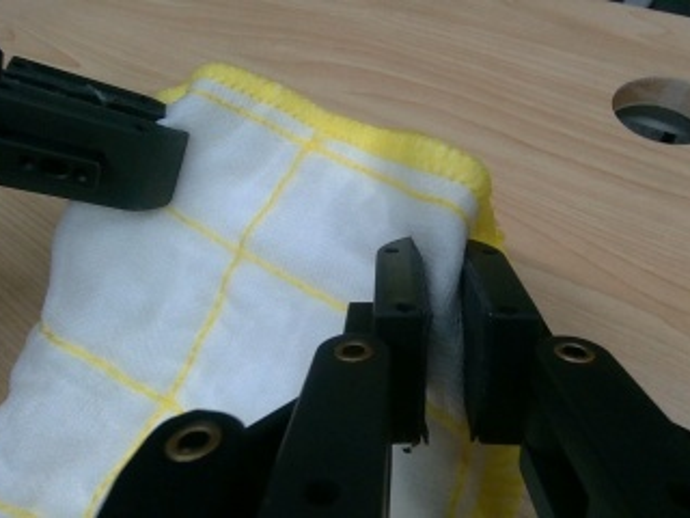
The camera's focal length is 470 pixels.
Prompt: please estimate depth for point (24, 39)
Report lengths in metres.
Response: 0.335 metres

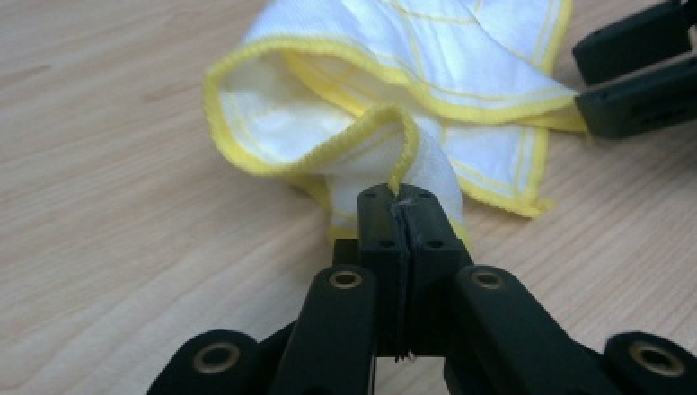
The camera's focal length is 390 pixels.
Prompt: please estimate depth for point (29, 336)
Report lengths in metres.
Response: 0.132 metres

